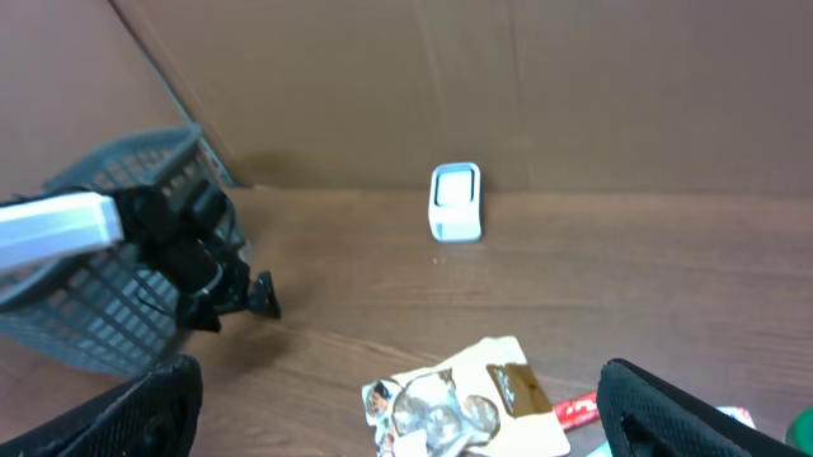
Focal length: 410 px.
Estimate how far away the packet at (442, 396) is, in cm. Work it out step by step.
True span ≈ 22.9 cm
Edge pixels: (362, 396), (545, 396)
Span in pixels = 545 - 362 = 183 px
Distance = focal length · true span / span in pixels = 410 · 22.9 / 183 = 51.3 cm
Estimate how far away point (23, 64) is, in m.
0.821
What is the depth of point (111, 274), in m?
0.602
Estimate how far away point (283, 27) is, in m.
0.765
